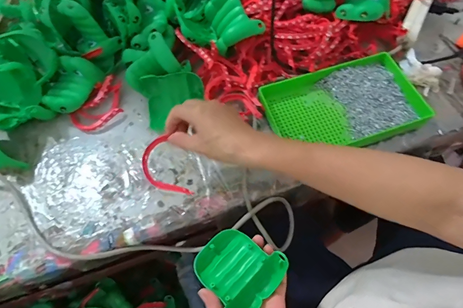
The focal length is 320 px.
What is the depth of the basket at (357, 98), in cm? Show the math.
Endpoints: (270, 128), (415, 87)
Physical size ≈ 25.5 cm
Size in pixels = √((415 − 270)² + (128 − 87)²) = 151 px
Distance = focal length × physical size / size in pixels = 320 × 25.5 / 151 = 54.0 cm
